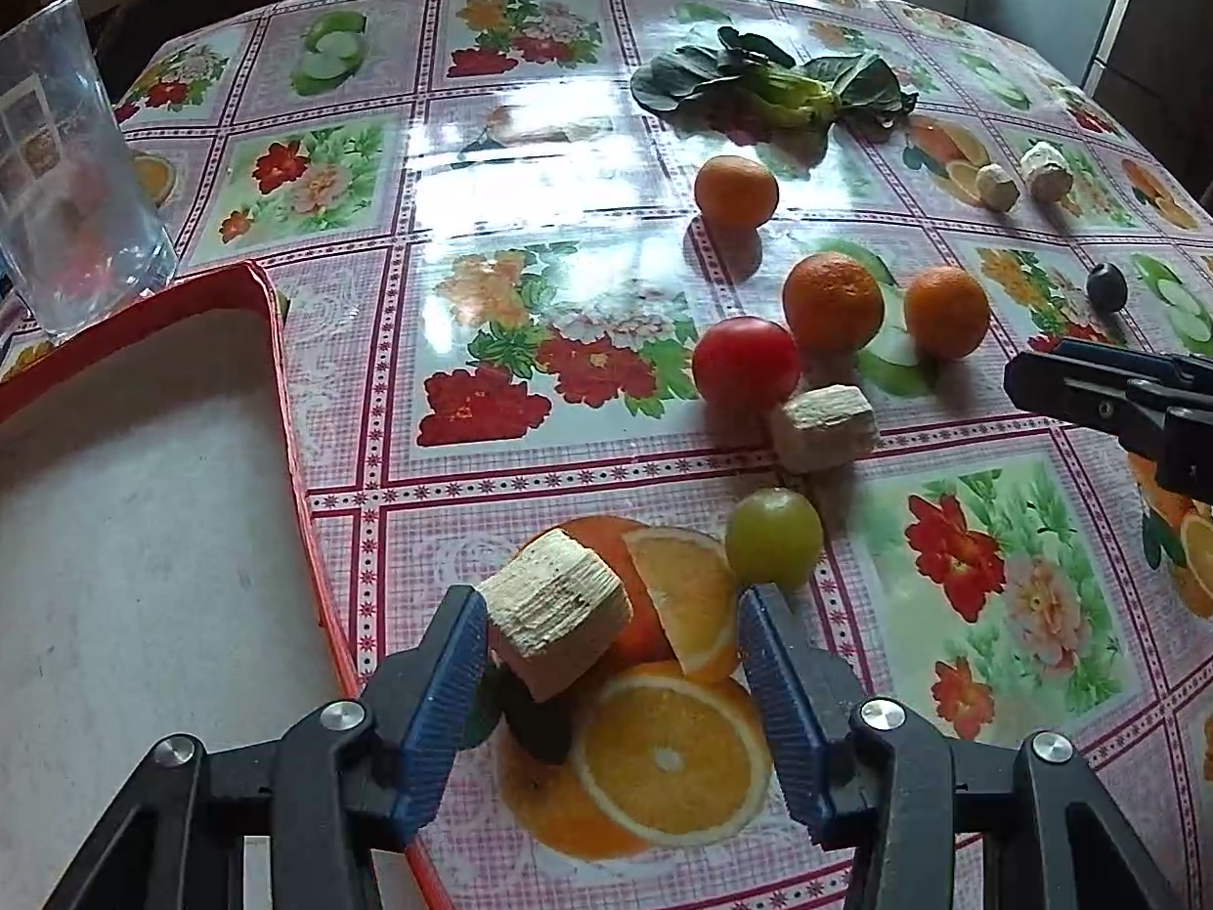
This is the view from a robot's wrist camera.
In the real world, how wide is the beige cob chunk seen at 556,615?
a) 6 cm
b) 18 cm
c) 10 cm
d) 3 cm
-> d
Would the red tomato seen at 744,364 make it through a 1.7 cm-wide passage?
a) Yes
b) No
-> b
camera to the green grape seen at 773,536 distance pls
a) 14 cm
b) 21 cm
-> a
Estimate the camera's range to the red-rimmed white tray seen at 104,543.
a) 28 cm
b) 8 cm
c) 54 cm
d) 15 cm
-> d
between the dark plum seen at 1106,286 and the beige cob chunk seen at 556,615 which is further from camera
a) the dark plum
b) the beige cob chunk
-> a
